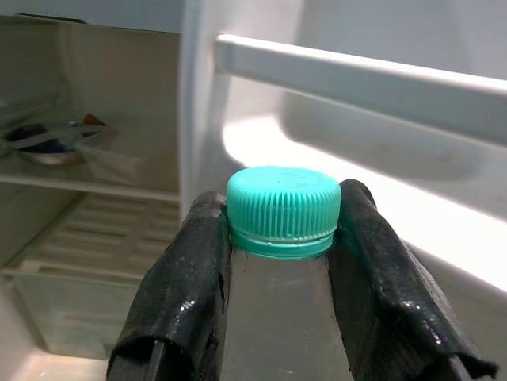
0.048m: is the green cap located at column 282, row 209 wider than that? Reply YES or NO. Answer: NO.
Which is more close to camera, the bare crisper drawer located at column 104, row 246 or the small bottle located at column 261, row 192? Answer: The small bottle.
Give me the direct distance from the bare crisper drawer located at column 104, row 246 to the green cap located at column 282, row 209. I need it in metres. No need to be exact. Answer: 0.59m.
